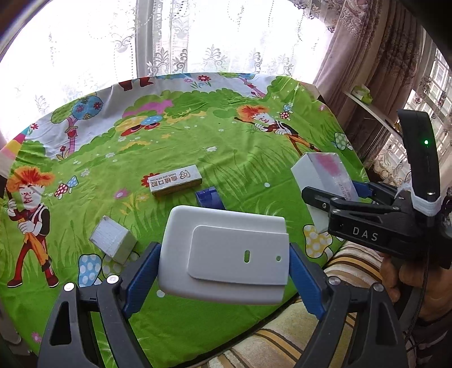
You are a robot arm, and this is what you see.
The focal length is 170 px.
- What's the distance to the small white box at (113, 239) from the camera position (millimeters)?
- Approximately 168mm.
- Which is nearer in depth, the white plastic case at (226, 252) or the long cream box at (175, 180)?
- The white plastic case.
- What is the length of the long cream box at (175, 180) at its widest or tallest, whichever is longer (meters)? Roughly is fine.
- Approximately 0.08m.
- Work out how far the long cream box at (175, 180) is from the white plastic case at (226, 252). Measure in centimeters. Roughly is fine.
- Approximately 18cm.
